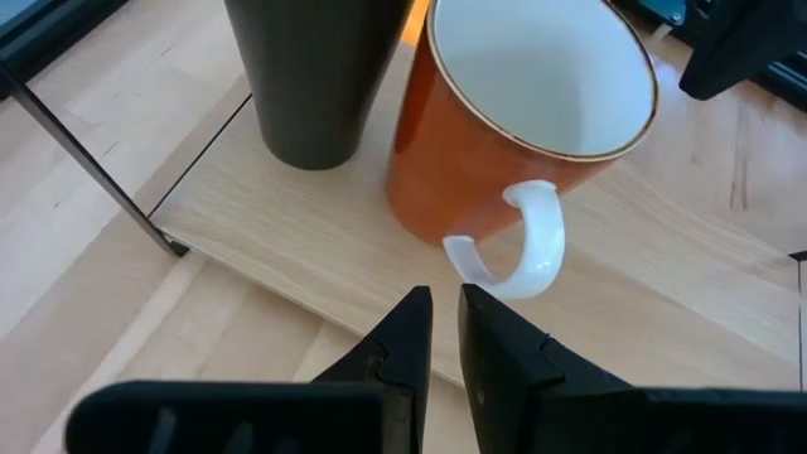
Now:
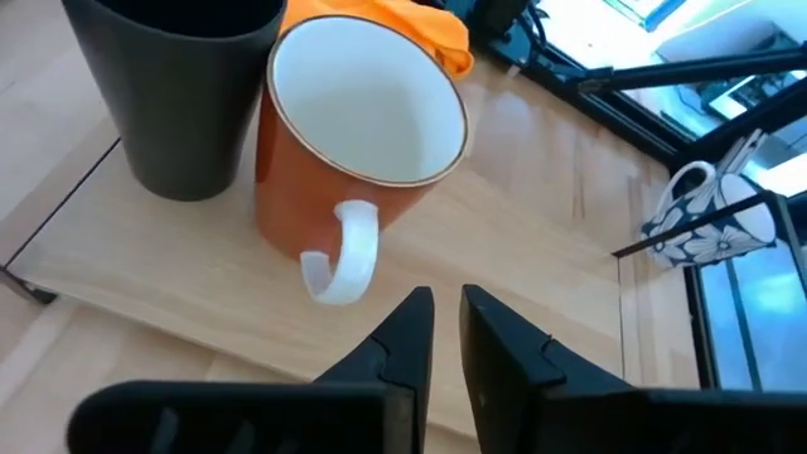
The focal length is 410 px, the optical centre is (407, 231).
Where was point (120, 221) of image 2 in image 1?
[245, 180]
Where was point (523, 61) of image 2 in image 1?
[678, 18]
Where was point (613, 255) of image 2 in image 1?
[791, 257]
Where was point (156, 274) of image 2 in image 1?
[275, 235]
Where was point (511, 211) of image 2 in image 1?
[658, 194]
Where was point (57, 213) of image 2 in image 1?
[192, 170]
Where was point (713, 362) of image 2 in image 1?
out of view
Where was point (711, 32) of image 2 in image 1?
out of view
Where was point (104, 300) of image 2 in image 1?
[227, 257]
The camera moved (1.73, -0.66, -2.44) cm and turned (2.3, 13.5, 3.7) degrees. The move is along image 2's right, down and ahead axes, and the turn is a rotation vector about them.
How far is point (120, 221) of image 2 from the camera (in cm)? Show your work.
Same point in image 1: (245, 180)
Lens distortion: small
Without the rotation = (245, 180) rotated by (-2.3, -13.5, -3.7) degrees = (117, 206)
Shift in y = 206 - 221 = -15 px
Pixels from centre = 206 - 231 = -25 px
Depth = (focal length * move down - pixels from centre * move ahead) / shift = (410 * (-0.66) - (-25) * (-2.44)) / (-15) = (-270.6 - 61) / (-15) = -331.6 / (-15) = 22.1 cm
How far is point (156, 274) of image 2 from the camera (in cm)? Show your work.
Same point in image 1: (275, 235)
Lens distortion: small
Without the rotation = (275, 235) rotated by (-2.3, -13.5, -3.7) degrees = (158, 266)
Shift in y = 266 - 274 = -8 px, too small to triangulate
Depth by eye ≈ 22.0 cm
